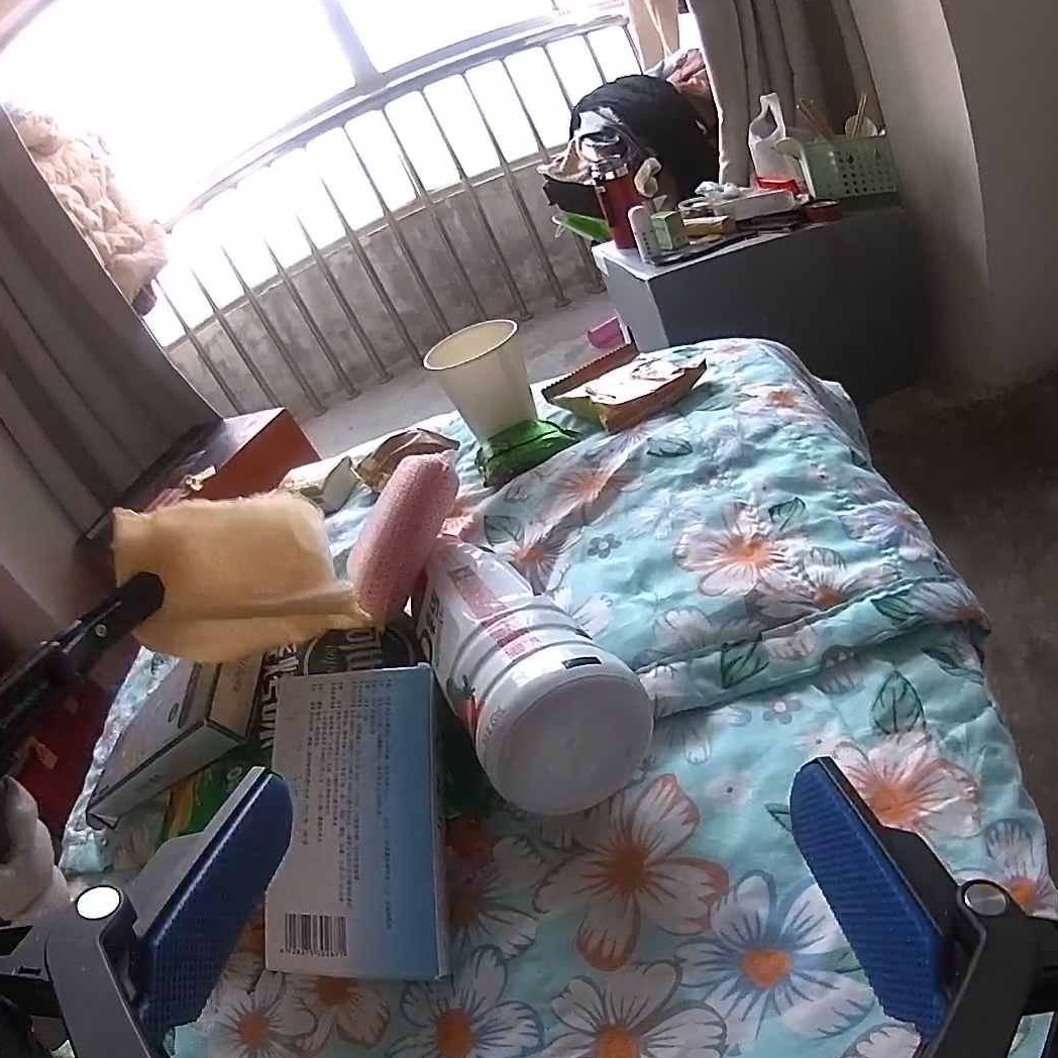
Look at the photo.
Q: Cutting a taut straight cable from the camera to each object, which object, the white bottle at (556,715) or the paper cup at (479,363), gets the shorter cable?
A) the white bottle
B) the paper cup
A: A
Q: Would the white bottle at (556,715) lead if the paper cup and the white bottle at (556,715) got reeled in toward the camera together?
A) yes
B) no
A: A
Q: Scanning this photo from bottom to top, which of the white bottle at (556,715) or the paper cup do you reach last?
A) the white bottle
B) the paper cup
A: B
